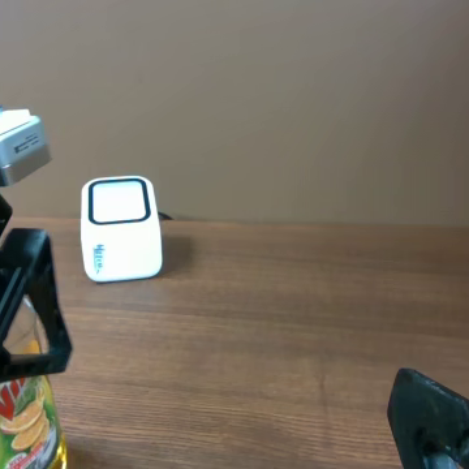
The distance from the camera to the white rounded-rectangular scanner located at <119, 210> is 503 mm.
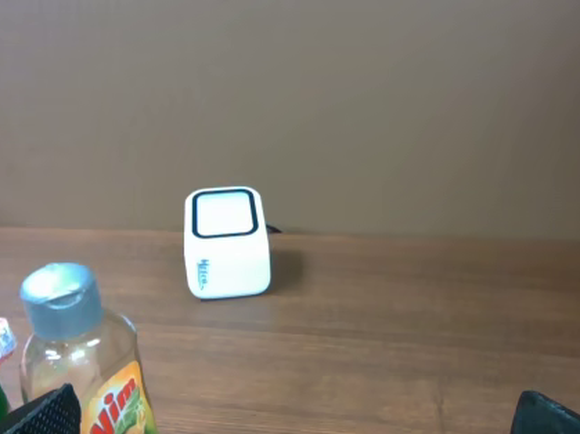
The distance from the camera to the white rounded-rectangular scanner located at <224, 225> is 499 mm.
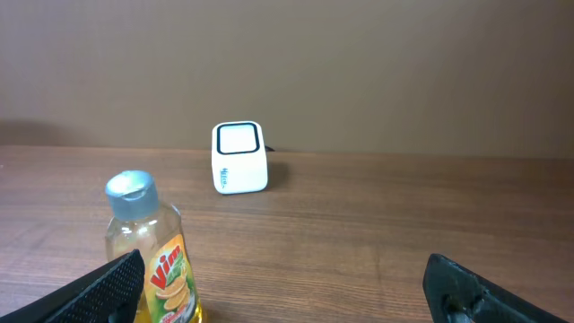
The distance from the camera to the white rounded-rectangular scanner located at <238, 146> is 499 mm.
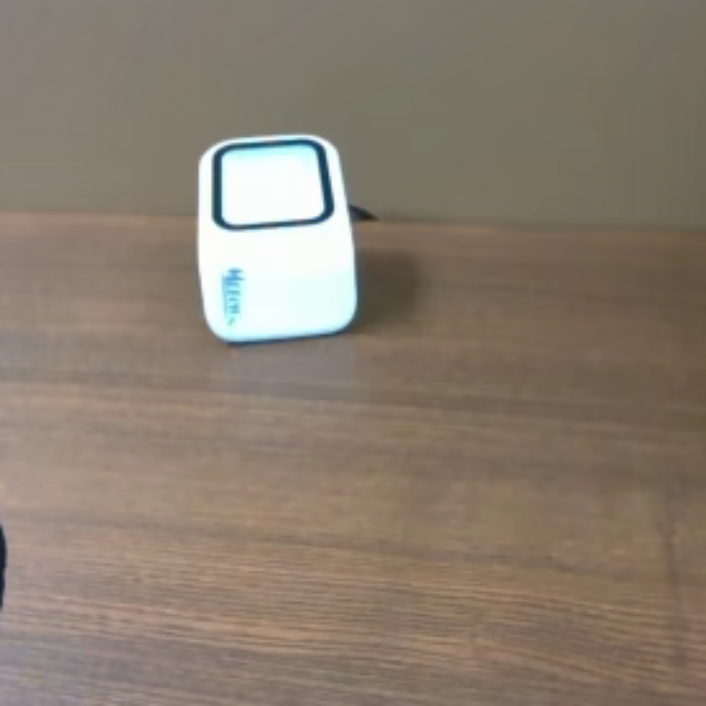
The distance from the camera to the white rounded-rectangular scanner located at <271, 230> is 483 mm.
